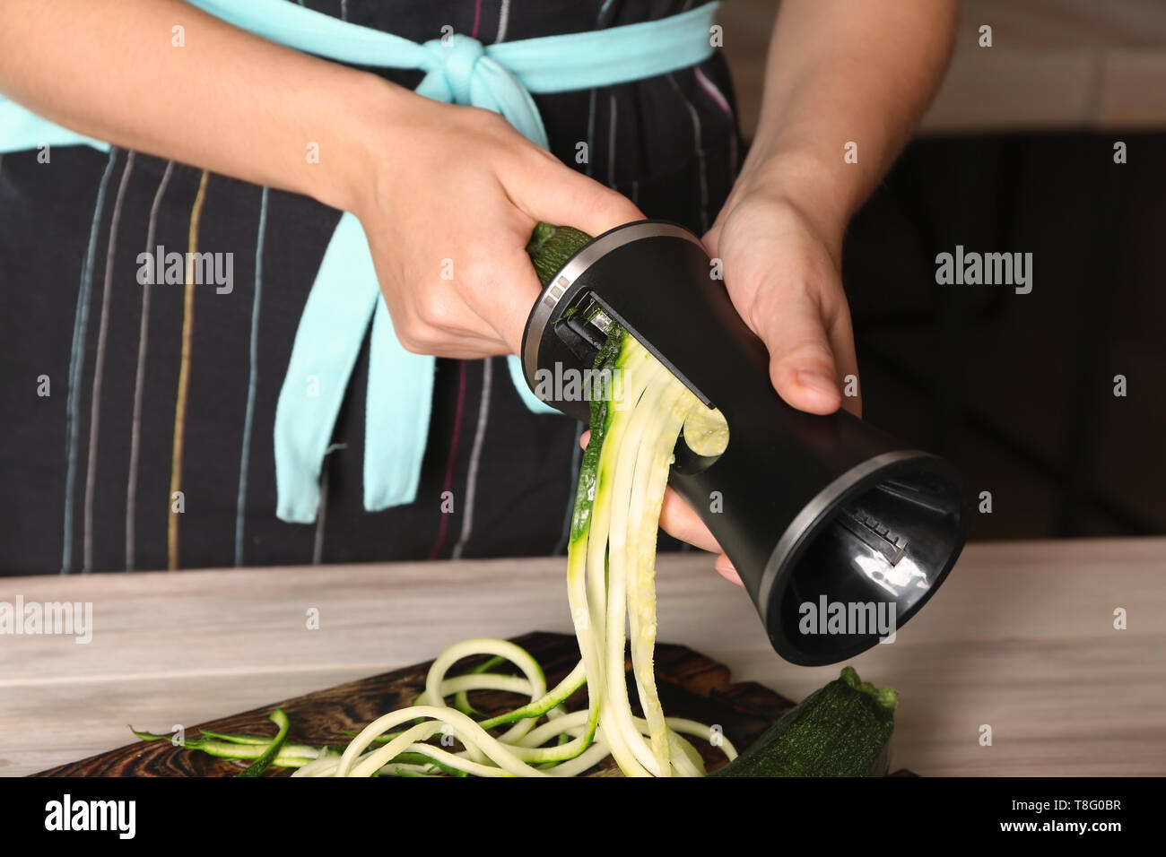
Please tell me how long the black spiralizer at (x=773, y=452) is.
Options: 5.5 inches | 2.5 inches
5.5 inches

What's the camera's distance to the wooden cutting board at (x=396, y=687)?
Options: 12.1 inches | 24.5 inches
24.5 inches

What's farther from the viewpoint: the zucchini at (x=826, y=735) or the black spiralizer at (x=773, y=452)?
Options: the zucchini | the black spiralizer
the zucchini

